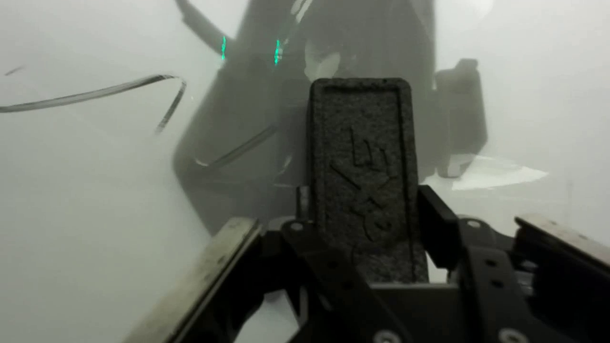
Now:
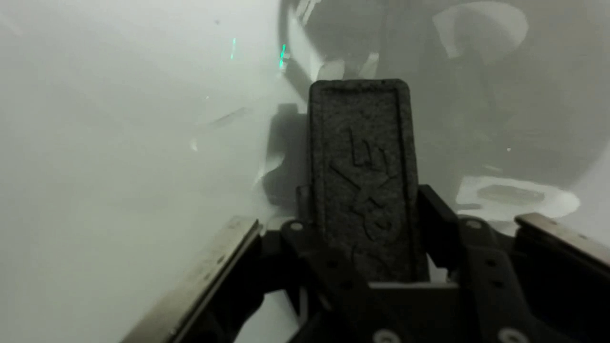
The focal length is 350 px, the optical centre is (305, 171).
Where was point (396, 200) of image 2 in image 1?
moved
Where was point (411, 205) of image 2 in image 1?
on the gripper
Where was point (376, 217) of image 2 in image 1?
moved
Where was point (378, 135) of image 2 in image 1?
moved
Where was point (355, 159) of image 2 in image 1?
moved
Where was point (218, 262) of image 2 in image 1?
on the gripper
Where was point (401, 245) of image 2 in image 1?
moved
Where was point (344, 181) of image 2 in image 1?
moved
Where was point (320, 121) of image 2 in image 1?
moved
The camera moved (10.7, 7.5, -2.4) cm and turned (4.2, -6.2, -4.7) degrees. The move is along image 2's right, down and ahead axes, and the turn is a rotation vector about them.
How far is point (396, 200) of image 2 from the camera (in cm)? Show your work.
Same point in image 1: it moved, so can't triangulate
Depth by eye ≈ 15.4 cm
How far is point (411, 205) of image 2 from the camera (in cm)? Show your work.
Same point in image 1: it moves with the camera, so can't triangulate
Depth by eye ≈ 15.3 cm
